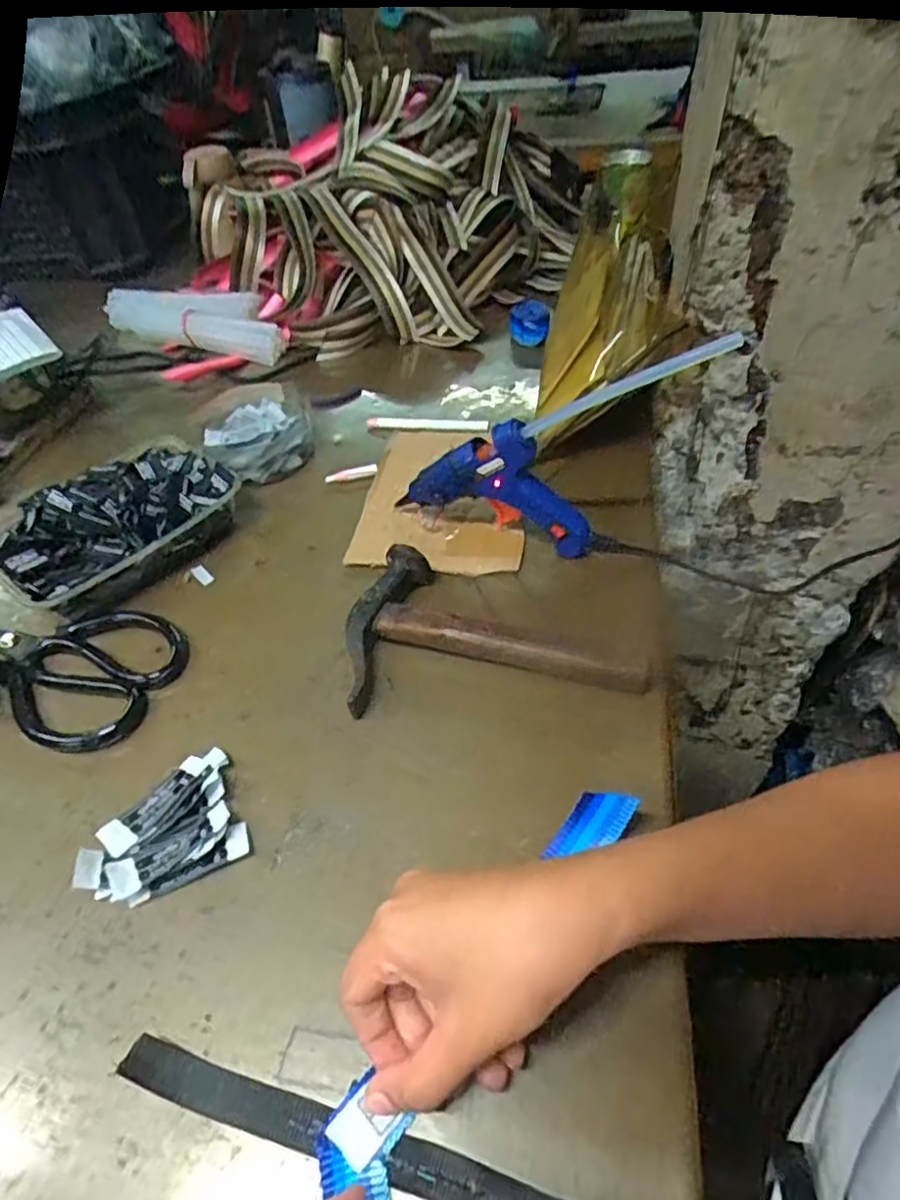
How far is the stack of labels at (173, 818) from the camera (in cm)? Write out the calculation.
Edges: (71, 883), (234, 811)
Real span: about 9.4 cm
Span in pixels = sqrt((234 - 71)^2 + (883 - 811)^2) = 178 px
Focal length: about 640 px
Distance from the camera = focal length * real span / span in pixels = 640 * 9.4 / 178 = 33.8 cm
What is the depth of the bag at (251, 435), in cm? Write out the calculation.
Edges: (201, 435), (315, 435)
Real span: about 9.9 cm
Span in pixels = 315 - 201 = 114 px
Distance from the camera = focal length * real span / span in pixels = 640 * 9.9 / 114 = 55.6 cm
